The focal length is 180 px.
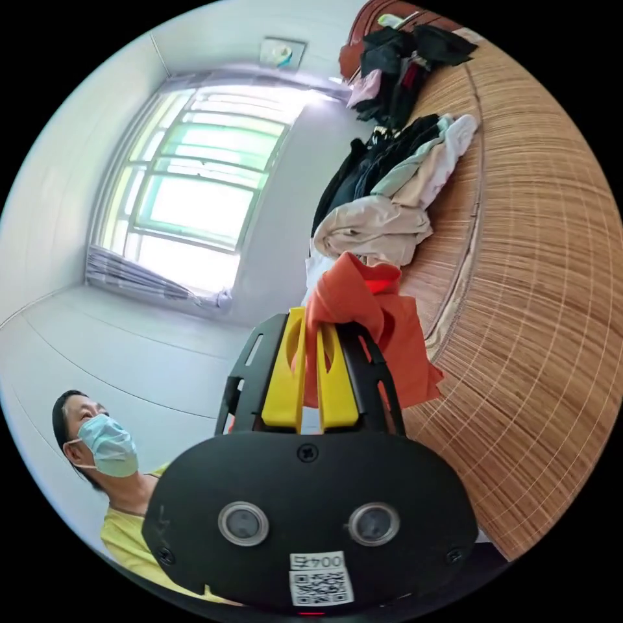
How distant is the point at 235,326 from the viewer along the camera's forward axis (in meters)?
1.72

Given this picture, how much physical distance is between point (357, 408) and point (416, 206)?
496mm

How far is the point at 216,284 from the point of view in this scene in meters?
1.60

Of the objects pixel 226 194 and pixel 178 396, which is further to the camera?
pixel 226 194

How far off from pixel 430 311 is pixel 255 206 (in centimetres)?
164.6

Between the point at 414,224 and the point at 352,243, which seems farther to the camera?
the point at 352,243

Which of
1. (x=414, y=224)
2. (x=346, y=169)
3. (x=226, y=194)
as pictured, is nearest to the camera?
(x=414, y=224)

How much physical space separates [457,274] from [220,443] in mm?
441

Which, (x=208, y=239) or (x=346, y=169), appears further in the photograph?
(x=208, y=239)

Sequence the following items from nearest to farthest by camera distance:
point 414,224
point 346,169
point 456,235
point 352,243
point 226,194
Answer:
point 456,235 → point 414,224 → point 352,243 → point 346,169 → point 226,194

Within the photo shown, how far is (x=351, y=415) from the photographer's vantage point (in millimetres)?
60

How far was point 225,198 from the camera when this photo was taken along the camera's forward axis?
1.38m

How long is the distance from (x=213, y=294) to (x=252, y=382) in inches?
70.51

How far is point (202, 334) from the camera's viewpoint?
135.6 centimetres

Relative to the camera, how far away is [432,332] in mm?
334

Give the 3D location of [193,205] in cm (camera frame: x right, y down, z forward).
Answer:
(-113.4, -104.9, 131.6)

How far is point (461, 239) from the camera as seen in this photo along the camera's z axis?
0.980ft

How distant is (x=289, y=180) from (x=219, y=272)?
42.39 inches

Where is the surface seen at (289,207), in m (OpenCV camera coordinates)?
(-0.211, -0.968, 1.459)

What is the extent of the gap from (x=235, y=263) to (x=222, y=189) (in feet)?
2.43

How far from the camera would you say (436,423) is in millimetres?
246

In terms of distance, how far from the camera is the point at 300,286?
5.710ft

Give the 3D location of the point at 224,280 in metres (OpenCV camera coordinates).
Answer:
(-0.853, -0.342, 1.608)
